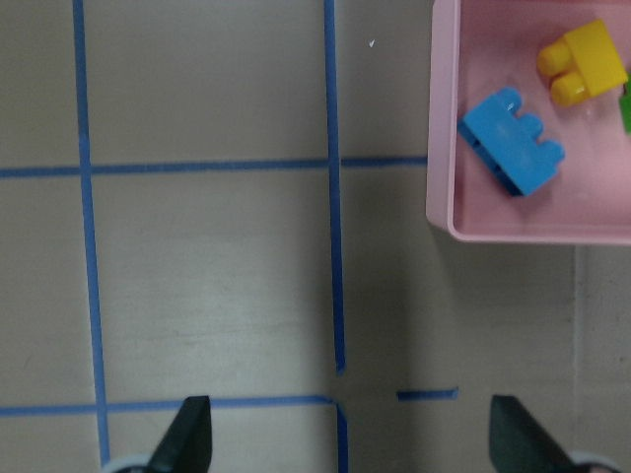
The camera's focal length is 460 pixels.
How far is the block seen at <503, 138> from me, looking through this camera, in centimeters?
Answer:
Around 41.2 cm
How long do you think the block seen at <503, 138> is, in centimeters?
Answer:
Around 9.3 cm
